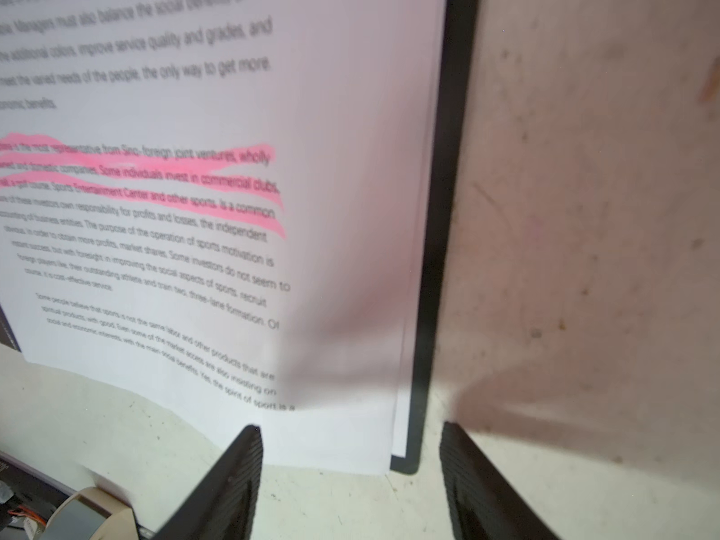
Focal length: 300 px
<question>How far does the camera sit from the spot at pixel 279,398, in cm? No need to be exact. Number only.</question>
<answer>12</answer>
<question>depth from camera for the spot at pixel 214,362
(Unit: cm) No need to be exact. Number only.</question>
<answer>12</answer>
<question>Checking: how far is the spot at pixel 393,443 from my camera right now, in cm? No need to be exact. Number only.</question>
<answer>11</answer>
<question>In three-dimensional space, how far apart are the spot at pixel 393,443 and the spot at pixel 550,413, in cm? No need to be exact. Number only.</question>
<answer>5</answer>
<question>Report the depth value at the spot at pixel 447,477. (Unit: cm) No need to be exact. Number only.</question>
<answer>9</answer>
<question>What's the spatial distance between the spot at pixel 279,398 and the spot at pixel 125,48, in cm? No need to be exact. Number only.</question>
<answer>12</answer>
